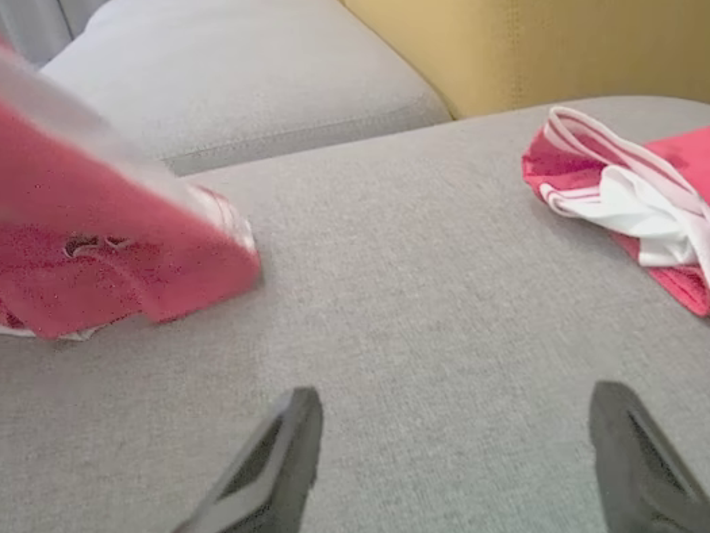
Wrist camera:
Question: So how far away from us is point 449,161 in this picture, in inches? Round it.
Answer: About 16 inches.

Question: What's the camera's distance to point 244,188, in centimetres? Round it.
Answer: It's roughly 43 centimetres from the lens.

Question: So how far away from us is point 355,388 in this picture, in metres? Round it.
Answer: Roughly 0.24 metres.

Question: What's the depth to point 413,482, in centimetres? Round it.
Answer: The camera is 20 centimetres from point 413,482.

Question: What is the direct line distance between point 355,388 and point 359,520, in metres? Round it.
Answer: Close to 0.06 metres.

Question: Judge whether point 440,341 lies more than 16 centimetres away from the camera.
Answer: yes

